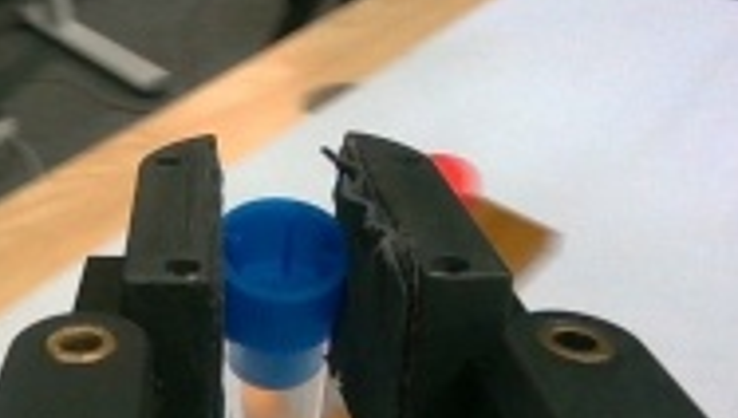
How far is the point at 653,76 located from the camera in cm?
55.9

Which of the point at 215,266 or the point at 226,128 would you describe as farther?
the point at 226,128

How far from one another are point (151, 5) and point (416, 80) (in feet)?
5.192

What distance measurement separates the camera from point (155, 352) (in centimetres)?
7.5

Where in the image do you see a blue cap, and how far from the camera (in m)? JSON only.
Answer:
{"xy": [286, 278], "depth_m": 0.091}

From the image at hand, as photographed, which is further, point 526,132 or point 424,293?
point 526,132

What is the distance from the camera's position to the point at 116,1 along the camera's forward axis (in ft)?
6.563

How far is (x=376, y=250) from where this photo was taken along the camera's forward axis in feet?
0.280

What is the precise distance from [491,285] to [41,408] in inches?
1.55

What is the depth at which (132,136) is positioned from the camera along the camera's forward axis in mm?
526

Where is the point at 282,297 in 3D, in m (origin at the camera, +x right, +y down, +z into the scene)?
(-0.009, 0.009, 0.088)

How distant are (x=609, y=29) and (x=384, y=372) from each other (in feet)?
1.843

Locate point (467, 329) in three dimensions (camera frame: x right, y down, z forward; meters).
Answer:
(0.008, 0.011, 0.079)

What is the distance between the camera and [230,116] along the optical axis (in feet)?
1.797

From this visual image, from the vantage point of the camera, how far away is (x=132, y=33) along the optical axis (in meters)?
1.875

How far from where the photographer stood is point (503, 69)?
0.564 m

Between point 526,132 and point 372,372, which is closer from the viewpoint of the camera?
point 372,372

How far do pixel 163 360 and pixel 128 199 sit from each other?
418 mm
